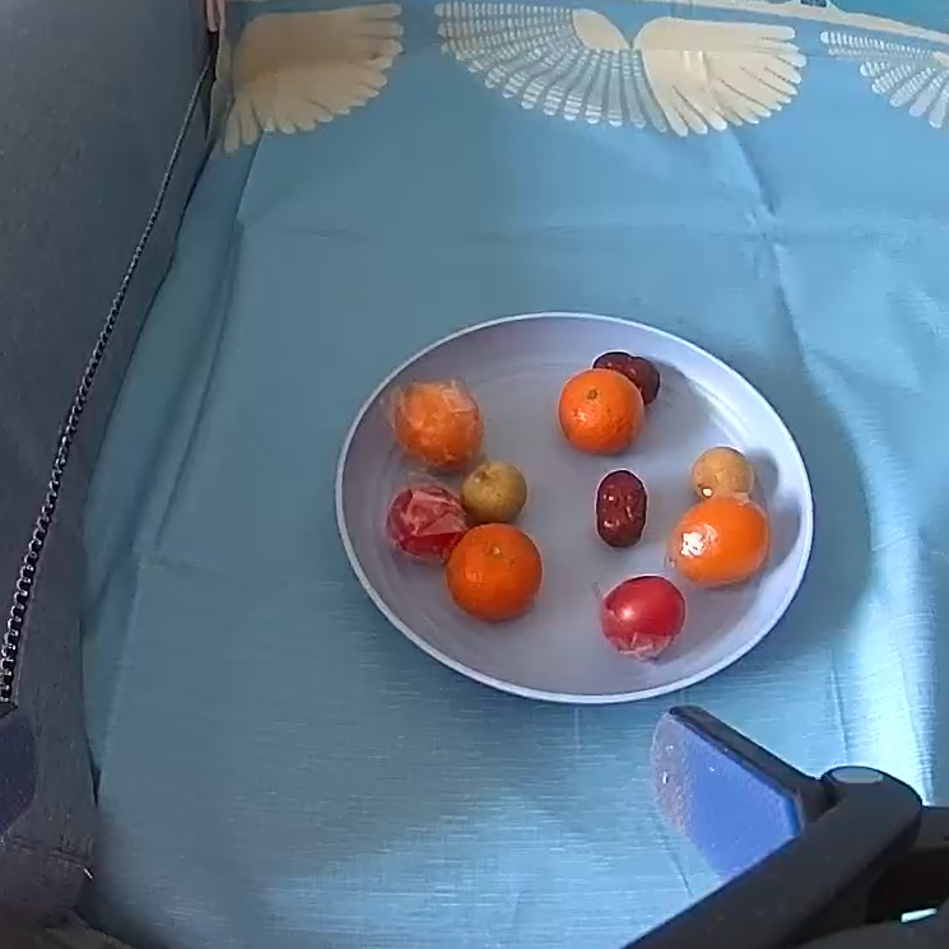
Prompt: How far should the jaws open to grab the plastic-wrapped red fruit at pixel 643,613?
1) 0.03 m
2) 0.07 m
Response: 1

Prompt: distance camera the plate at pixel 516,366
1) 0.05 m
2) 0.10 m
3) 0.44 m
4) 0.21 m
Response: 3

